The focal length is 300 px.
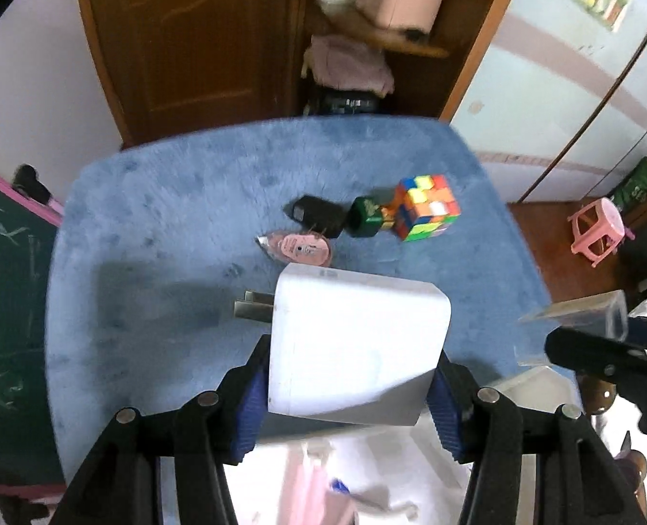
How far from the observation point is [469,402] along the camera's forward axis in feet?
0.230

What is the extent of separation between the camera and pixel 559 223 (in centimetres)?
130.5

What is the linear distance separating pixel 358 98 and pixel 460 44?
41.9cm

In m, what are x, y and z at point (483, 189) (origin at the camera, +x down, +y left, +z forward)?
(-0.109, -0.236, 0.385)

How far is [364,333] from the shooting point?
10.2cm

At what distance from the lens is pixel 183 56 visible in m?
0.890

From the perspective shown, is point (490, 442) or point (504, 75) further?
point (504, 75)

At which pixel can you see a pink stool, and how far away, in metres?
(597, 231), 1.046 metres

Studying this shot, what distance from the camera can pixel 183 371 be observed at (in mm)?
247

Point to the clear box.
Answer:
(590, 313)

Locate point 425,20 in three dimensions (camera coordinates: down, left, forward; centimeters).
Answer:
(-64.9, -25.7, 55.7)

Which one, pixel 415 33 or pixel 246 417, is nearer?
pixel 246 417

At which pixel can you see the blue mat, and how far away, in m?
(152,231), 0.306 m

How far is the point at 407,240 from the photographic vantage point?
1.081 feet

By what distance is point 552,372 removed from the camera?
206 millimetres

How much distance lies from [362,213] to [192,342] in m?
0.215

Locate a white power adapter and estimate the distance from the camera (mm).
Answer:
(354, 342), 102 mm

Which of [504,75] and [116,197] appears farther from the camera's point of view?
[504,75]

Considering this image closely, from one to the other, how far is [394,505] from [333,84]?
1.010m

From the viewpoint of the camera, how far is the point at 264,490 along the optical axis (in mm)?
204

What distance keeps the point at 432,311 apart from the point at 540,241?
5.095 feet
